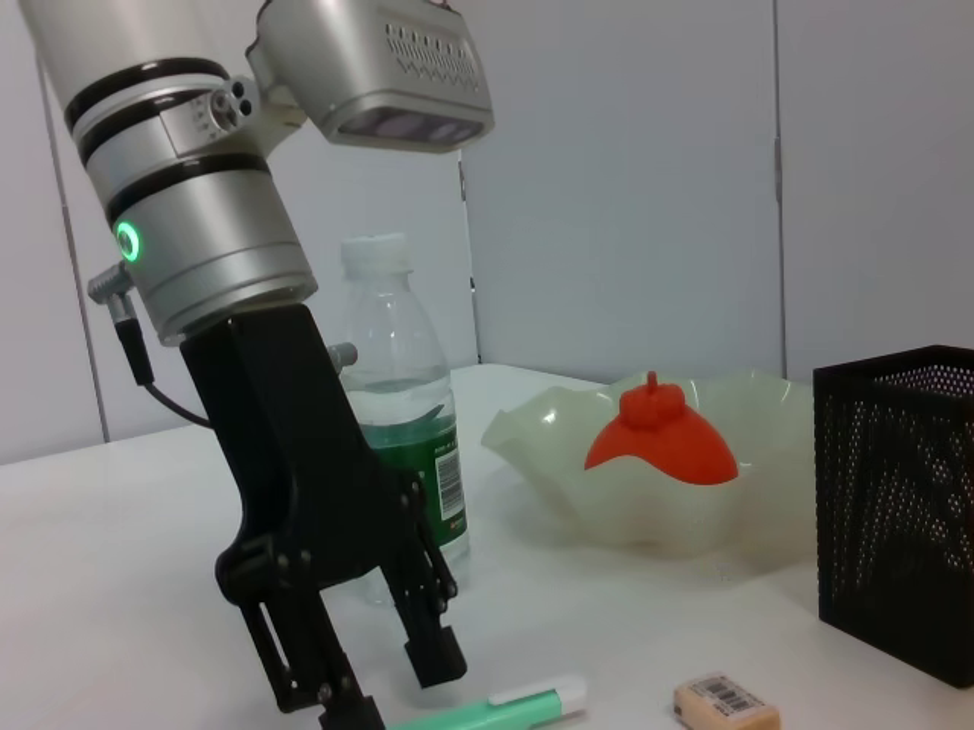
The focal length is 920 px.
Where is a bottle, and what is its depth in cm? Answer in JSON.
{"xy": [399, 412], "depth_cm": 42.3}
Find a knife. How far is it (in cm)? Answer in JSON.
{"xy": [502, 707], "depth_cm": 33.9}
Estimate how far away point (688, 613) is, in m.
0.41
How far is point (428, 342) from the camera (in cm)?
43.8
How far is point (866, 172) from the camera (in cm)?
65.4
